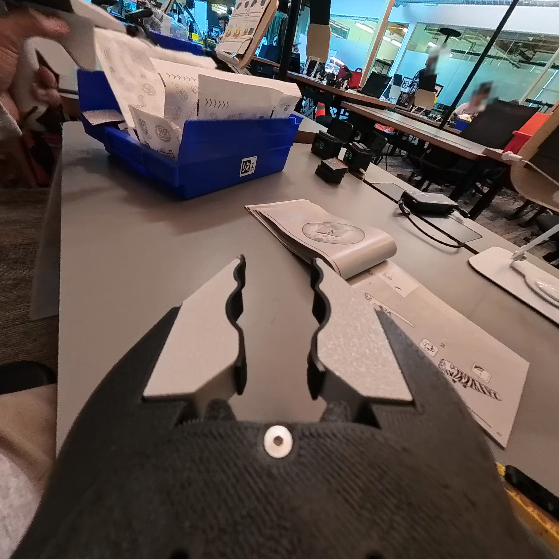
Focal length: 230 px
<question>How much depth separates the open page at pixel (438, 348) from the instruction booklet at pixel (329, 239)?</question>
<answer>6.4 centimeters</answer>
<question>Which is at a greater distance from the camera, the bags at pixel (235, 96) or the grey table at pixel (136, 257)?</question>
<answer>the bags</answer>
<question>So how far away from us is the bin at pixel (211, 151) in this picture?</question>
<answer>31.6 centimeters</answer>
